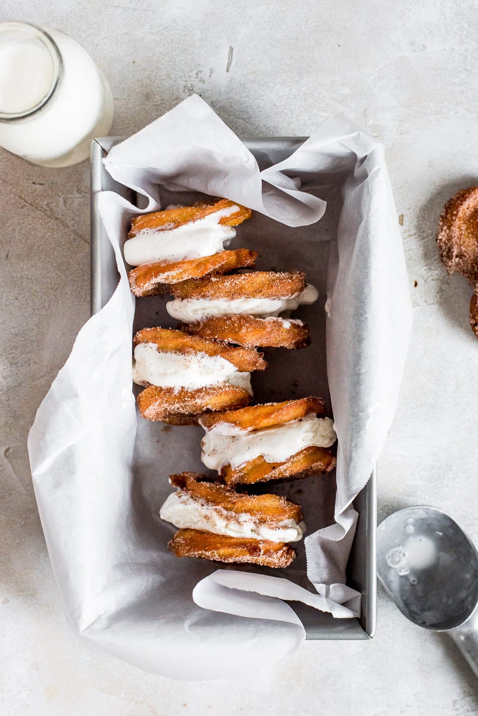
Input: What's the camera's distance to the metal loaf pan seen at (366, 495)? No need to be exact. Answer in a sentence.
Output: The range from the camera to the metal loaf pan seen at (366, 495) is 424 mm.
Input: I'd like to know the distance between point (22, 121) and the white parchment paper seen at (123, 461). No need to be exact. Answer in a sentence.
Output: Point (22, 121) and the white parchment paper seen at (123, 461) sit about 176 mm from each other.
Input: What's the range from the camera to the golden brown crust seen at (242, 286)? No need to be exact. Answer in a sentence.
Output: In this image, the depth of the golden brown crust seen at (242, 286) is roughly 434 mm.
